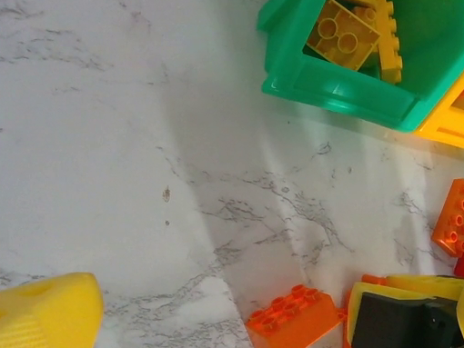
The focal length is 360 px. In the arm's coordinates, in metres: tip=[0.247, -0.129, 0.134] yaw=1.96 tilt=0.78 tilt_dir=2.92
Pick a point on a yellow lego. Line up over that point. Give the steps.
Yellow lego: pixel (341, 38)
Going straight down, the gripper lands at: (173, 253)
Gap right in the picture ≈ 0.095 m
Gap up in the picture ≈ 0.138 m
Picture right, in the arm's axes = (cos(yaw), sin(yaw)) = (cos(1.96), sin(1.96)) = (-0.379, 0.925)
Picture up, in the arm's axes = (-sin(yaw), cos(yaw)) = (-0.925, -0.379)
Move = gap right · picture right + gap up · picture up = 0.095 · (-0.379, 0.925) + 0.138 · (-0.925, -0.379) = (-0.164, 0.036) m
Goal = tip + move = (0.247, -0.129) + (-0.164, 0.036) = (0.083, -0.093) m
Distance to move = √((-0.164)² + 0.036²) = 0.168 m
Lined up before the move (within 0.02 m)? 0.168 ≥ 0.02, so no
